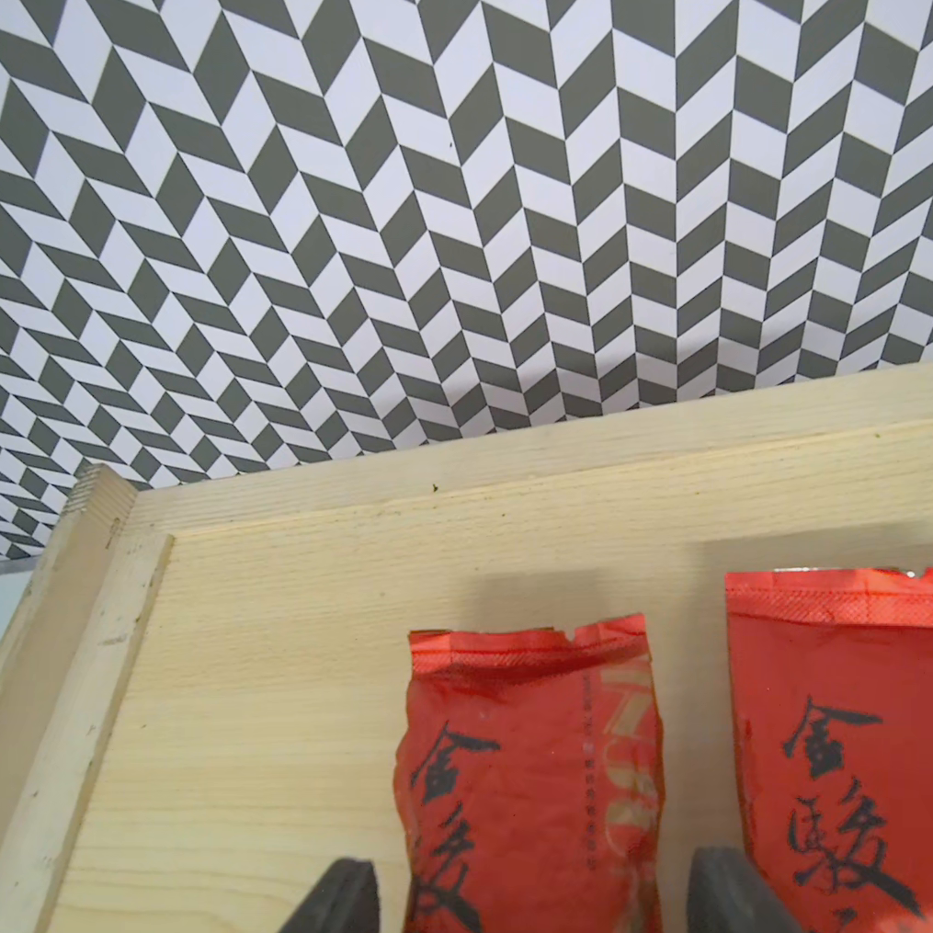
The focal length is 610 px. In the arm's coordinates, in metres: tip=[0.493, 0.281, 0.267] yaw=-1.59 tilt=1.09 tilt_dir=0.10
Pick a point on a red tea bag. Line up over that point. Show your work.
Red tea bag: pixel (531, 756)
Going straight down, the gripper lands at: (490, 870)
Gap right in the image ~ 0.007 m
Gap up in the image ~ 0.016 m
Image right, in the arm's axes = (cos(yaw), sin(yaw)) = (cos(-1.59), sin(-1.59)) = (-0.019, -1.000)
Image up, in the arm's axes = (-sin(yaw), cos(yaw)) = (1.000, -0.019)
Move = gap right * image right + gap up * image up = 0.007 * (-0.019, -1.000) + 0.016 * (1.000, -0.019) = (0.016, -0.007) m
Target = tip + move = (0.493, 0.281) + (0.016, -0.007) = (0.509, 0.274) m
Length of the move = sqrt(0.016**2 + (-0.007)**2) = 0.017 m
Lined up before moving (within 0.02 m)? 0.017 < 0.02, so yes
